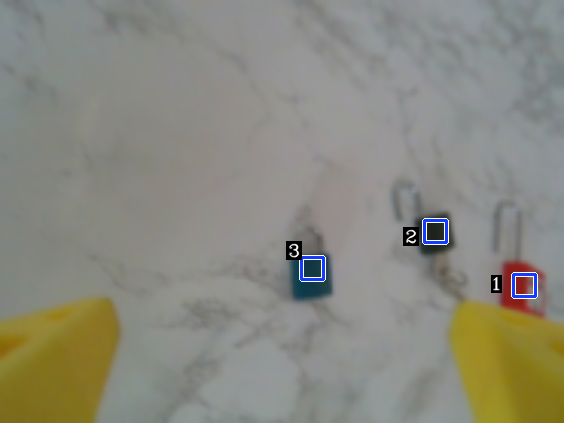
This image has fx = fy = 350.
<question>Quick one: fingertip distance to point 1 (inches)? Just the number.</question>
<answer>12.1</answer>
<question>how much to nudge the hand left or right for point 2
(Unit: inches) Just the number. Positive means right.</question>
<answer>4.4</answer>
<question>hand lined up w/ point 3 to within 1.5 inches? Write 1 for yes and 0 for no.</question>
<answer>0</answer>
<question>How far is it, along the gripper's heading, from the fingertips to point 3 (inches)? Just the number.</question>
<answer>3.5</answer>
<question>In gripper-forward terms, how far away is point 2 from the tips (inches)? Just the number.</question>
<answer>5.9</answer>
